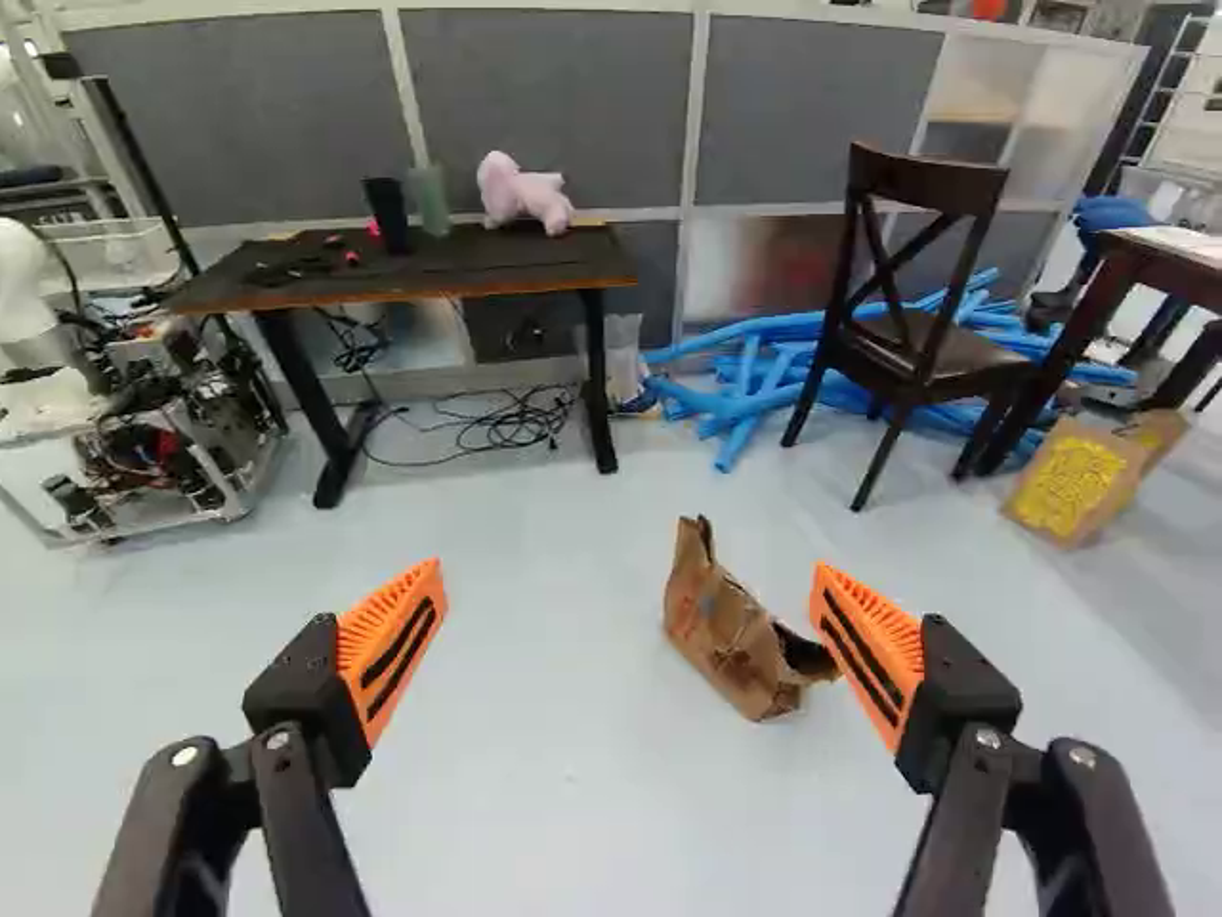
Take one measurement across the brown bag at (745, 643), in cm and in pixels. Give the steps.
Real span ≈ 36.6 cm
Edges: (674, 565), (799, 702)
Span in pixels = sqrt((799 - 674)^2 + (702 - 565)^2) = 185 px
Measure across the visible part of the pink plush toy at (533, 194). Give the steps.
Real span ≈ 26.8 cm
Edges: (479, 188), (568, 199)
Span in pixels = sqrt((568 - 479)^2 + (199 - 188)^2) = 90 px
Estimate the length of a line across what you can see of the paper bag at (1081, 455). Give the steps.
Real span ≈ 27.6 cm
Edges: (1050, 431), (1132, 496)
Span in pixels = sqrt((1132 - 1050)^2 + (496 - 431)^2) = 105 px
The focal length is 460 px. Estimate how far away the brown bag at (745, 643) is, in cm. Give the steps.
Distance = focal length * real span / span in pixels = 460 * 36.6 / 185 = 91.0 cm
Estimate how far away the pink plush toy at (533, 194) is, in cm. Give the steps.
Distance = focal length * real span / span in pixels = 460 * 26.8 / 90 = 137.0 cm
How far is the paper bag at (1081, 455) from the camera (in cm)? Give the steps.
Distance = focal length * real span / span in pixels = 460 * 27.6 / 105 = 120.9 cm
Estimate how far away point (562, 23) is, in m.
1.256
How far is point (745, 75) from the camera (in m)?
1.428
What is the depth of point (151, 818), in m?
0.086
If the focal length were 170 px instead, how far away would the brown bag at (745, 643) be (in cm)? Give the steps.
Distance = focal length * real span / span in pixels = 170 * 36.6 / 185 = 33.6 cm
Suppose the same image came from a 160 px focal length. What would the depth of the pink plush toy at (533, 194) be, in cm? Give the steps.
Distance = focal length * real span / span in pixels = 160 * 26.8 / 90 = 47.6 cm
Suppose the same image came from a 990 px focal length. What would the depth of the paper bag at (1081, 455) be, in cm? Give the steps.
Distance = focal length * real span / span in pixels = 990 * 27.6 / 105 = 260.2 cm
